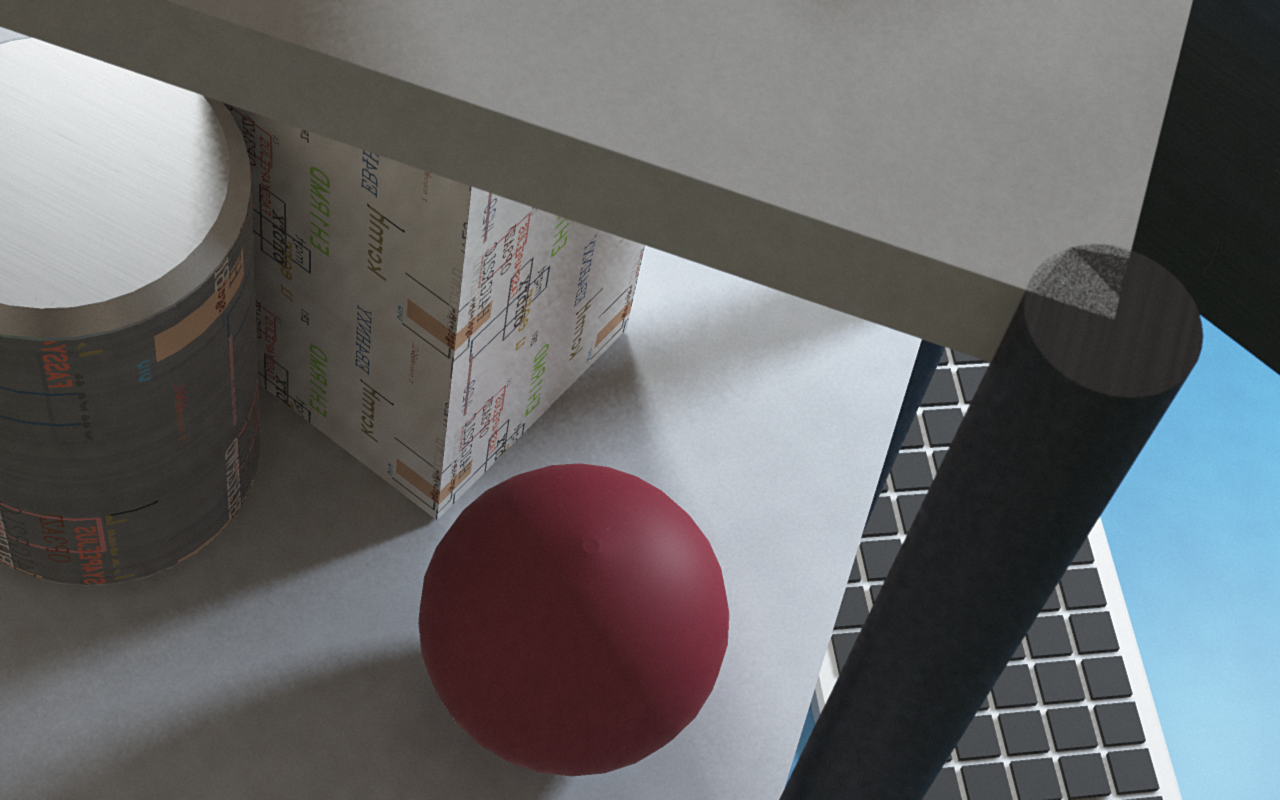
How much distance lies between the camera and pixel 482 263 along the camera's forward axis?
17.43 inches

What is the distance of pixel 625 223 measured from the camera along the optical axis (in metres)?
0.237

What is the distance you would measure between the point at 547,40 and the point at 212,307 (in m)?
0.215

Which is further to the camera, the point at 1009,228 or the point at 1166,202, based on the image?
the point at 1166,202

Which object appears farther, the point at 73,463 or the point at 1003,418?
the point at 73,463

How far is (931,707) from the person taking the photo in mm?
283

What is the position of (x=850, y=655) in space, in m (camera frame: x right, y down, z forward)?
(0.028, 0.034, 0.297)

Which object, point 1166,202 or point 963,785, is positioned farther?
point 1166,202

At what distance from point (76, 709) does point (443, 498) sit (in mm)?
95

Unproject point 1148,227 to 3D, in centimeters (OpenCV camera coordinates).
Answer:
(26.0, -8.8, 113.4)

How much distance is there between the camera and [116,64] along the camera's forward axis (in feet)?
0.795

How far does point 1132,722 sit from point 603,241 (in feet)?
1.367

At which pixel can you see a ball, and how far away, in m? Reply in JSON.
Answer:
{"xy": [573, 619], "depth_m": 0.444}

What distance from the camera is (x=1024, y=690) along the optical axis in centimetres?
83.4

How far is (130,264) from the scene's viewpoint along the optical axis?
419mm

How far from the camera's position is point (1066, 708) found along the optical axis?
2.732 feet

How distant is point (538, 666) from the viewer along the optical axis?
445 mm

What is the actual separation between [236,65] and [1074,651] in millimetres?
662
